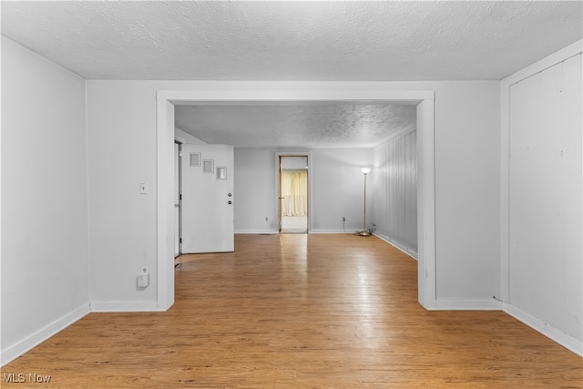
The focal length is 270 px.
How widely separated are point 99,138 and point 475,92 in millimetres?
3741

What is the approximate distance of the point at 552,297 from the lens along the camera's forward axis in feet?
7.16

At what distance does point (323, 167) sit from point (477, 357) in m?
5.98

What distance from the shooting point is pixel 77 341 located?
215cm

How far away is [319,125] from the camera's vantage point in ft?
16.1

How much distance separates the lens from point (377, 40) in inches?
76.5

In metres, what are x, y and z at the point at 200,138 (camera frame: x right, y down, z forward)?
(-1.98, -1.23, 5.95)

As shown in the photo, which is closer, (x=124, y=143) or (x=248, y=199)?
(x=124, y=143)

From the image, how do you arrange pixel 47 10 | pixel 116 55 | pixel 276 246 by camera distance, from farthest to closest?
pixel 276 246, pixel 116 55, pixel 47 10

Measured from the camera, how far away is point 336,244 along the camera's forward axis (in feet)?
19.6

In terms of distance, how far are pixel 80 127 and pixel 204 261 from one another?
2742 mm

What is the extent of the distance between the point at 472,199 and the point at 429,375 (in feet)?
5.78

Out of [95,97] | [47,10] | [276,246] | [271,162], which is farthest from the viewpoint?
[271,162]

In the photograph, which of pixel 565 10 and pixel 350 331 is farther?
pixel 350 331

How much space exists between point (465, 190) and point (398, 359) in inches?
69.4

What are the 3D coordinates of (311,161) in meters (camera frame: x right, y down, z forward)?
(0.56, -0.90, 7.52)

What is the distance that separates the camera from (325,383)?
165cm

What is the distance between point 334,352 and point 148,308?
187 centimetres

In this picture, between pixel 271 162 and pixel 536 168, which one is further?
pixel 271 162

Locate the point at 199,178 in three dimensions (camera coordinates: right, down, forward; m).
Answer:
(-1.75, -0.31, 5.16)

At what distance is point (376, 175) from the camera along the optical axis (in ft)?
23.3

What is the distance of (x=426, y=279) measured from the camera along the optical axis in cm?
272

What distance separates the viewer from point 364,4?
156cm
